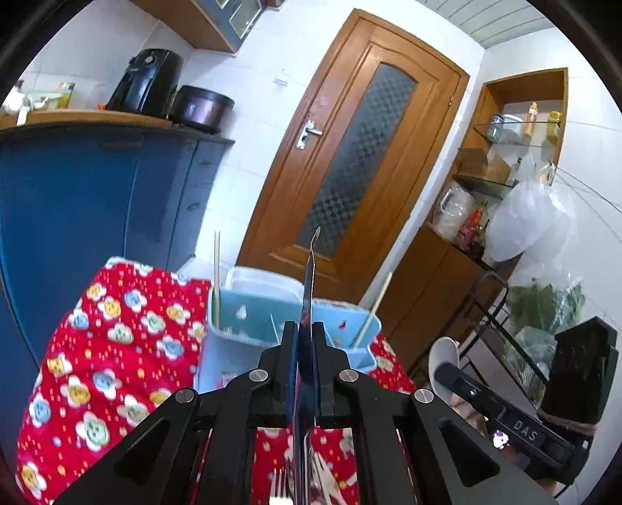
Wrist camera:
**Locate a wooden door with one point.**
(350, 155)

